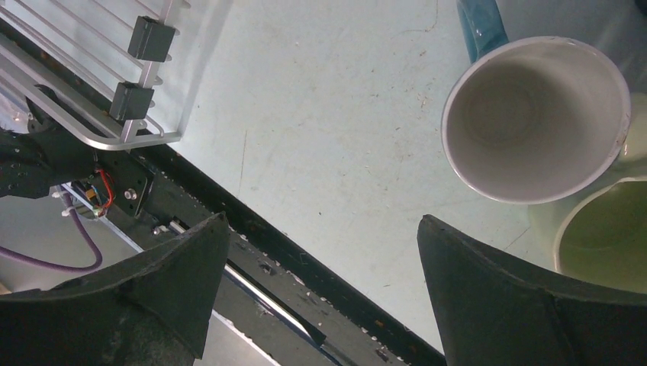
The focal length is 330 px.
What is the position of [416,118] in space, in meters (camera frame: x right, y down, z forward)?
(0.076, -0.055, 0.277)

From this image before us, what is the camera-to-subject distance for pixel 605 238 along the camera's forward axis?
248 mm

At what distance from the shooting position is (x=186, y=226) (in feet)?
1.312

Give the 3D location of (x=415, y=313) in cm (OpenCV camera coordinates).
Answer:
(8.8, 12.9, 32.6)

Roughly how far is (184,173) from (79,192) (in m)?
0.186

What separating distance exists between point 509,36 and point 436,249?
20.0cm

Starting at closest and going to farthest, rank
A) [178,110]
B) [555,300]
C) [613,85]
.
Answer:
1. [555,300]
2. [613,85]
3. [178,110]

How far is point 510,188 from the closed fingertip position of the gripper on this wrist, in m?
0.107

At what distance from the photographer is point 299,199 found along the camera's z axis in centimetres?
33.6

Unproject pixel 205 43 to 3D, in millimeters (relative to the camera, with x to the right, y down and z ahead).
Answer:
(-120, -140, 326)

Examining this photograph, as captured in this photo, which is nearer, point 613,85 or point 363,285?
point 613,85

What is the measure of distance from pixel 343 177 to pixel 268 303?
18.1 centimetres

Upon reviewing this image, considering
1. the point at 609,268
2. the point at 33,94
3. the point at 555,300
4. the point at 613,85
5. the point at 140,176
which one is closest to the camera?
the point at 555,300

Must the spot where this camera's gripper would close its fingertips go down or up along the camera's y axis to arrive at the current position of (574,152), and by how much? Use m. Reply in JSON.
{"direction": "up", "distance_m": 0.034}

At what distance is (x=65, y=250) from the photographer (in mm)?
494

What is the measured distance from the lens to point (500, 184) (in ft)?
0.594

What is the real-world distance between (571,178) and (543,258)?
137mm

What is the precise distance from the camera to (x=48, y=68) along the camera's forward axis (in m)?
0.426

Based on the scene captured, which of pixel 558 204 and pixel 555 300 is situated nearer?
pixel 555 300

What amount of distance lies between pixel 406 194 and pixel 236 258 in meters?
0.212

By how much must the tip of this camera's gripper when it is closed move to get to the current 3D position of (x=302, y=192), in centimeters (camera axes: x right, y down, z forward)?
(-2.2, -0.7, 18.4)

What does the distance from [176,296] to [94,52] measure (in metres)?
0.405

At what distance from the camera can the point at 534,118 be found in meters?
0.238

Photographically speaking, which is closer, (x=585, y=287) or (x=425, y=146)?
(x=585, y=287)

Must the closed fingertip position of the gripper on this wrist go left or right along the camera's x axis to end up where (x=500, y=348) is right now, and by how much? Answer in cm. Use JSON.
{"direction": "right", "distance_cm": 4.4}

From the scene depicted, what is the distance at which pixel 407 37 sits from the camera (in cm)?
26.4

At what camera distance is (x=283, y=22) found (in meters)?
0.294
